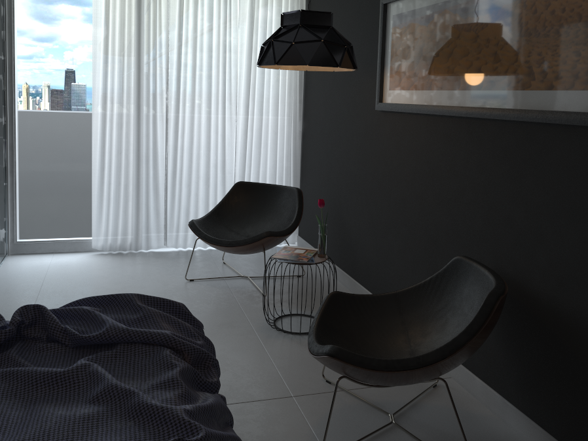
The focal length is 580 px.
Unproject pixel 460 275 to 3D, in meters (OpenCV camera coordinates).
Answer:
(0.77, 0.25, 2.72)

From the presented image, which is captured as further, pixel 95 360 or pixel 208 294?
pixel 208 294

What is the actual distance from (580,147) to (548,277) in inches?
21.5

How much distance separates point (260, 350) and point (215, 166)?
2267 millimetres

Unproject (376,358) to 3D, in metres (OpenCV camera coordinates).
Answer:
(0.31, 0.51, 2.22)

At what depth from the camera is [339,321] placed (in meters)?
2.78

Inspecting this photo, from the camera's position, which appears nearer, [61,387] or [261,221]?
[61,387]

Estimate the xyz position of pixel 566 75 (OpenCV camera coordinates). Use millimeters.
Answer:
(1047, -557, 2183)

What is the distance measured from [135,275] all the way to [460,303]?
2.66 metres

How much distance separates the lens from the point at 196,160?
5.09 meters

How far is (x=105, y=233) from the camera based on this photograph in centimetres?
499

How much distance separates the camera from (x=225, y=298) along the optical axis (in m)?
4.08

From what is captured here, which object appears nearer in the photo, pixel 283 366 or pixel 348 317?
pixel 348 317

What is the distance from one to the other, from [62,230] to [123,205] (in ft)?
1.84

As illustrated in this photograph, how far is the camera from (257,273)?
4.65 metres

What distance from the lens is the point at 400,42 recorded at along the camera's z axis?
3423 mm

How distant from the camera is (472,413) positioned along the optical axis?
274cm

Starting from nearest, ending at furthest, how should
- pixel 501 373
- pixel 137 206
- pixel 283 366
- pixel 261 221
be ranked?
pixel 501 373 → pixel 283 366 → pixel 261 221 → pixel 137 206

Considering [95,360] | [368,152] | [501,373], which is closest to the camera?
[95,360]

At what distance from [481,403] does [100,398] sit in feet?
6.15

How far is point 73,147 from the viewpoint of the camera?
4.88m

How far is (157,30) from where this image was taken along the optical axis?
4775 mm

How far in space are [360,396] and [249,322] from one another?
1030mm
